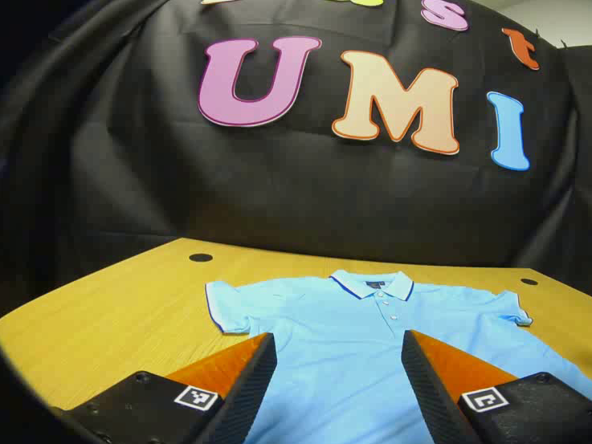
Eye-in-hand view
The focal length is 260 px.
Q: How much distance separates the camera from the black cloth wall at (312, 191)? Measure in cm. Digits only.
A: 60.0
Q: 20 centimetres: is point (470, 52) farther than that from the camera?
A: Yes.
Q: What's nearer the camera in this picture, point (336, 386) or the light blue short-sleeved polo shirt at (344, 352)?
A: point (336, 386)
Q: Are the camera and point (366, 303) less than 20 centimetres apart?
A: No.
Q: Estimate the distance between the camera and point (276, 54). Measure in cm. Digits only.
A: 52.4
Q: Pick the farther one: point (135, 304) or point (351, 261).
A: point (351, 261)
Q: Give me the direct distance from the light blue short-sleeved polo shirt at (344, 352) to the black cloth wall at (312, 191). Measure in cm. Digits only.
A: 43.3
Q: depth of point (324, 90)
Measure in cm. Digits only.
A: 54.4
